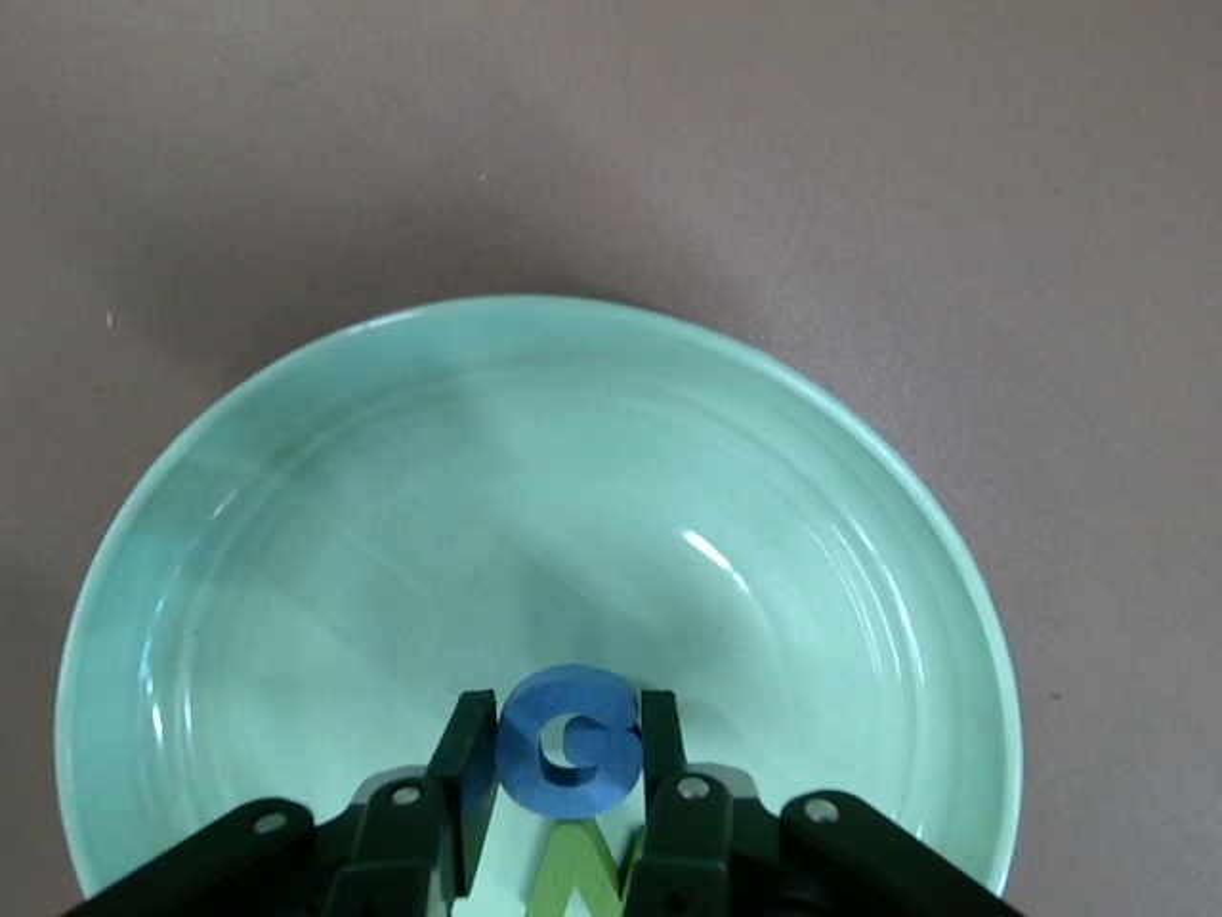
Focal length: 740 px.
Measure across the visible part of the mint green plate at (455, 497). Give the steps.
Actual size ≈ 17.6 cm
Opposite edges: (80, 594), (985, 592)
Apparent size = sqrt((985 - 80)^2 + (594 - 592)^2) = 905 px
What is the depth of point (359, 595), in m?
0.164
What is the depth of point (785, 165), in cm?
15.4
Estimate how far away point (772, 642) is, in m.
0.164
